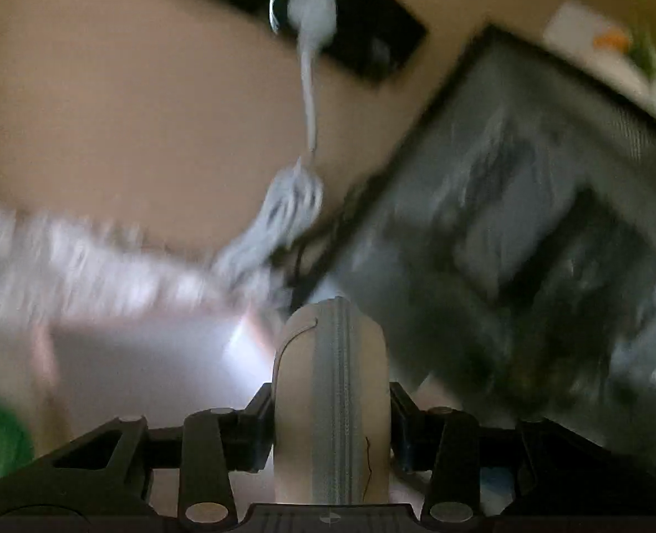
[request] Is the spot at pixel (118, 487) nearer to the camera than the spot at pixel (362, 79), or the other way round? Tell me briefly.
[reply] The spot at pixel (118, 487) is the nearer one.
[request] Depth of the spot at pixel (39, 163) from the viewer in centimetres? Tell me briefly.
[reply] Roughly 26.6 centimeters.
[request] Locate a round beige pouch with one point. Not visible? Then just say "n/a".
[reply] (330, 397)
